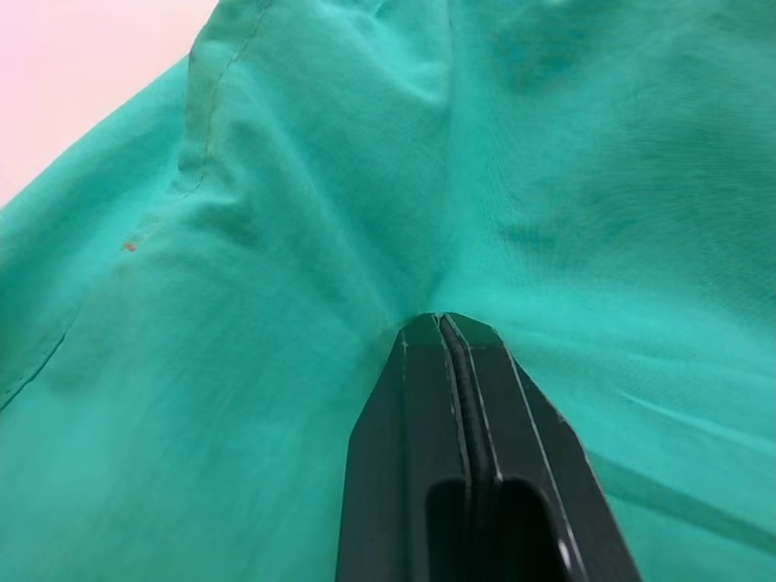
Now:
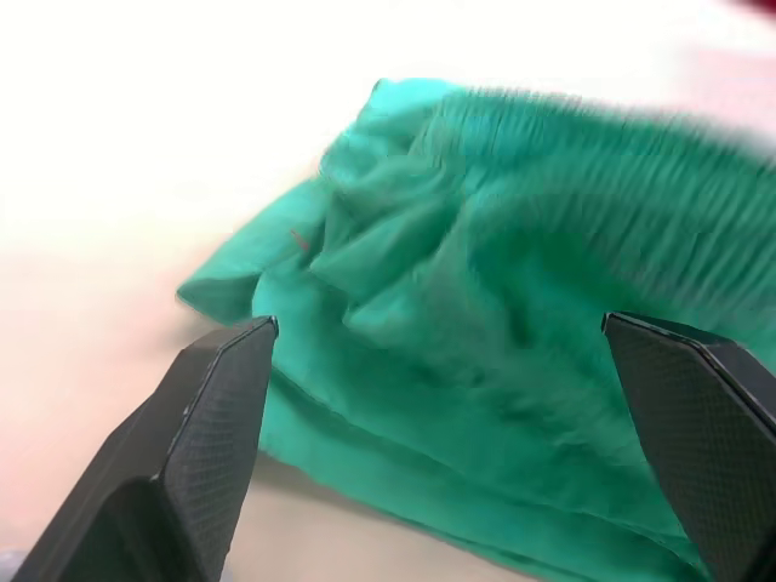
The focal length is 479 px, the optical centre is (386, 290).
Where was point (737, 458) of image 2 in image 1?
on the gripper
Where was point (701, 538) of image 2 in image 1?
on the gripper
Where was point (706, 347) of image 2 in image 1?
on the gripper
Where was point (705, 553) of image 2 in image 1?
on the gripper
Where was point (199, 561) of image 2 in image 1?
on the gripper
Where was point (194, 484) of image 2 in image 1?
on the gripper
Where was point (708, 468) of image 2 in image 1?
on the gripper
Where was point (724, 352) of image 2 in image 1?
on the gripper
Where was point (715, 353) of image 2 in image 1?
on the gripper
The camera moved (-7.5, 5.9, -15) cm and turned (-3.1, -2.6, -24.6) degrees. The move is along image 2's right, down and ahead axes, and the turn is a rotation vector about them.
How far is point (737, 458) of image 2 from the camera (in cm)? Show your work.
Match in image 1: it moves with the camera, so can't triangulate
Depth by eye: about 6.2 cm
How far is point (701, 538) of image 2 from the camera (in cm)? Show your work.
Match in image 1: it moves with the camera, so can't triangulate
Depth by eye: about 6.8 cm
